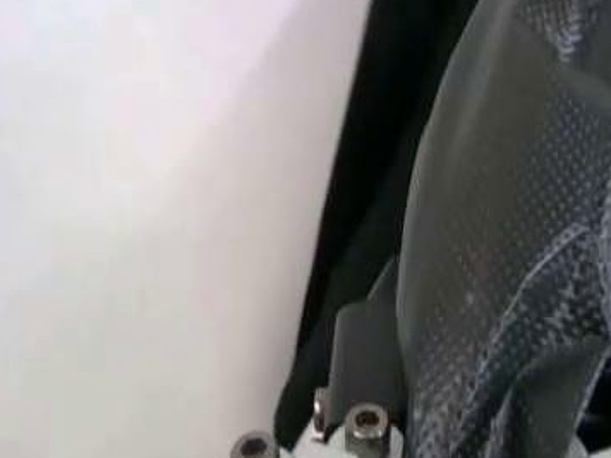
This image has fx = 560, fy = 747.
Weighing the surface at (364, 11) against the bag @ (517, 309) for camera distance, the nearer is the bag @ (517, 309).
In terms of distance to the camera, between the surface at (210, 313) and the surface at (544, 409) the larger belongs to the surface at (210, 313).
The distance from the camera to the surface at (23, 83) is 10 inches.
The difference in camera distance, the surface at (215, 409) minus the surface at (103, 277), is 2 inches.
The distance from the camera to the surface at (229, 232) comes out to 11 inches.
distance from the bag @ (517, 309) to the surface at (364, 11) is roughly 8 inches
